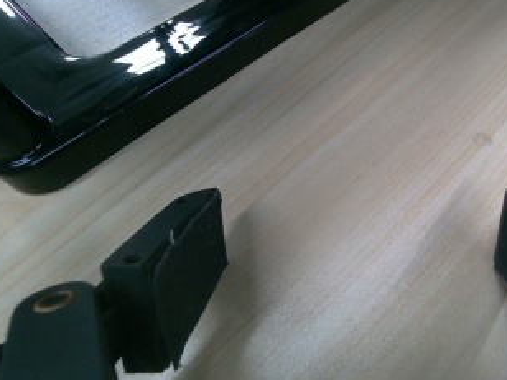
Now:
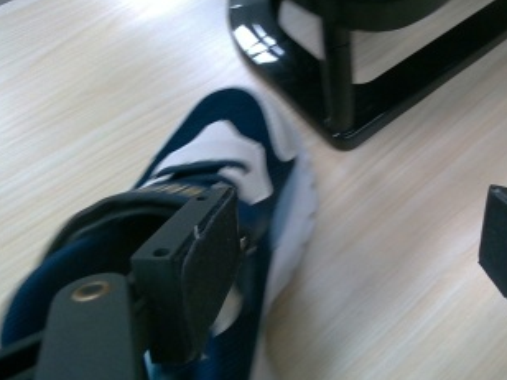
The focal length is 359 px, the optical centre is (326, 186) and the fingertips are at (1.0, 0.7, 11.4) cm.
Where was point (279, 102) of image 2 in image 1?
out of view
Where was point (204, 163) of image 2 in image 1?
out of view
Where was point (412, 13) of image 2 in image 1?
out of view
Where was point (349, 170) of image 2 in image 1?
[37, 236]
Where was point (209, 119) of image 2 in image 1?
out of view
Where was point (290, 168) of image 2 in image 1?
out of view
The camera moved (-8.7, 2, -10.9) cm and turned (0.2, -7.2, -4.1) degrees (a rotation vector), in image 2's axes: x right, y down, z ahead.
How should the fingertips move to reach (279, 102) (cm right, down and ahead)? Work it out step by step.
Same point in image 1: out of view, so can't triangulate
Depth by eye ≈ 25.4 cm
Right of the camera = (x - centre x) · depth / focal length = (279 - 326) · 25.4 / 359 = -3.3 cm
Down from the camera = (y - centre y) · depth / focal length = (102 - 186) · 25.4 / 359 = -5.9 cm
From the fingertips = (right, down, depth) - fingertips = (-3.3, -5.9, 25.4) - (1.0, 0.7, 11.4) = (-4.3, -6.6, 14.0) cm
Between the fingers? no
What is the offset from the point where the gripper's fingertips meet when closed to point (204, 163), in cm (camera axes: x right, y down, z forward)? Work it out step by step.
Same point in image 1: out of view, so can't triangulate
Depth by eye ≈ 16.0 cm
Right of the camera = (x - centre x) · depth / focal length = (204 - 326) · 16.0 / 359 = -5.4 cm
Down from the camera = (y - centre y) · depth / focal length = (163 - 186) · 16.0 / 359 = -1.0 cm
From the fingertips = (right, down, depth) - fingertips = (-5.4, -1.0, 16.0) - (1.0, 0.7, 11.4) = (-6.4, -1.7, 4.6) cm
Between the fingers? no
